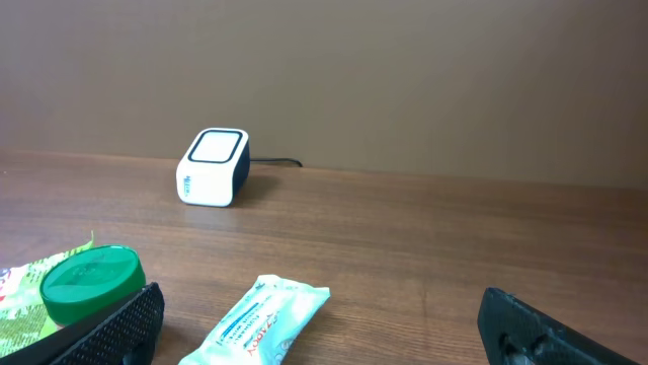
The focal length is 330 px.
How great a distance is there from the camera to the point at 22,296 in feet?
0.991

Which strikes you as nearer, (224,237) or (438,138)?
(224,237)

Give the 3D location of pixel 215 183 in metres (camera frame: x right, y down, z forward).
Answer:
(-0.157, 0.003, 0.486)

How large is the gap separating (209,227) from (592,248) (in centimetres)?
50.8

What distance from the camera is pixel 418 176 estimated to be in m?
0.608

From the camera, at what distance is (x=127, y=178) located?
587 millimetres

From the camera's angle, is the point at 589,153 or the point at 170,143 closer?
the point at 589,153

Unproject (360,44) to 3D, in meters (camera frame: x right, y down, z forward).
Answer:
(0.064, -0.221, 0.529)

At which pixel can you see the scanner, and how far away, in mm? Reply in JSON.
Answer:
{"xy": [212, 166], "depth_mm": 490}

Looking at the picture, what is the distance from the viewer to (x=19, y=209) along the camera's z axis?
490mm

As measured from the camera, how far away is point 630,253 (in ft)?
1.356

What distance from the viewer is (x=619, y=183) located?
1.881 ft

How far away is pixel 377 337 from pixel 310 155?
0.392m

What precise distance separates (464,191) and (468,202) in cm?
3.7

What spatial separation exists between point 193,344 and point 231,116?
425 millimetres

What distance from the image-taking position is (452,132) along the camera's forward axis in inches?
22.61

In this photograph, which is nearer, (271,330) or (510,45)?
(271,330)

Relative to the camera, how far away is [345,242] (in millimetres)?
426
